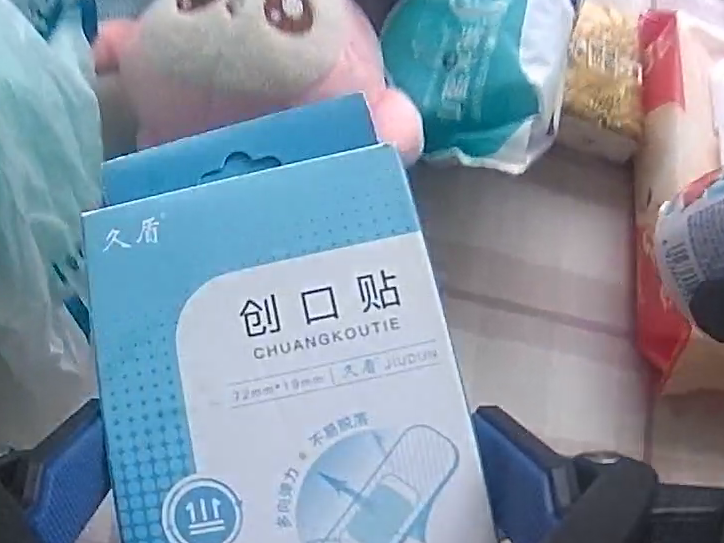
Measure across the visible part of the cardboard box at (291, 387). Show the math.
Physical size ~ 5.8 cm
Edges: (106, 427), (452, 353)
Size in pixels = sqrt((452 - 106)**2 + (427 - 353)**2) = 354 px
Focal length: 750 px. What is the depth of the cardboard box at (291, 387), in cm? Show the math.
Depth = focal length * physical size / size in pixels = 750 * 5.8 / 354 = 12.3 cm
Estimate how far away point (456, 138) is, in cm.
26.5
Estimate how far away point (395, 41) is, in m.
0.282
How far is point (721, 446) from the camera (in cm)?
29.6
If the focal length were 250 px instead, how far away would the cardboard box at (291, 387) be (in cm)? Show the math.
Depth = focal length * physical size / size in pixels = 250 * 5.8 / 354 = 4.1 cm
